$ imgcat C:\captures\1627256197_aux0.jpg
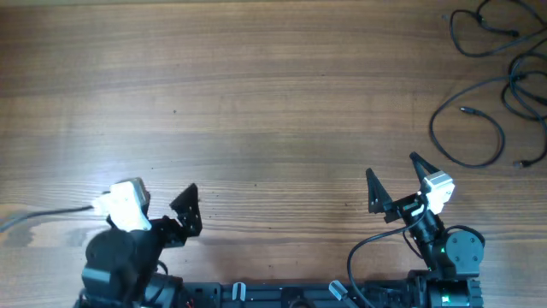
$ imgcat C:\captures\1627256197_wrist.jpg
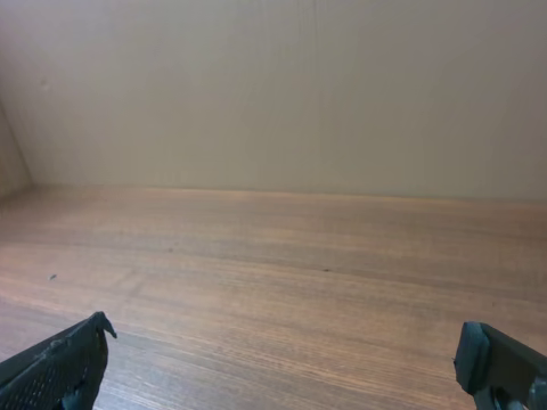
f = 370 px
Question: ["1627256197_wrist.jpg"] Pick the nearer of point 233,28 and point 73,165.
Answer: Point 233,28.

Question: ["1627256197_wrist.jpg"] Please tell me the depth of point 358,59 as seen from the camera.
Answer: 55.2 cm.

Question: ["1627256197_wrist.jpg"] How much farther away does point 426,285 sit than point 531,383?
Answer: 33.1 cm.

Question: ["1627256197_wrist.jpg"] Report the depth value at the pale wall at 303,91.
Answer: 60.8 cm.

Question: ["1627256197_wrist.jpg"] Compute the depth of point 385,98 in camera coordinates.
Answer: 55.9 cm.

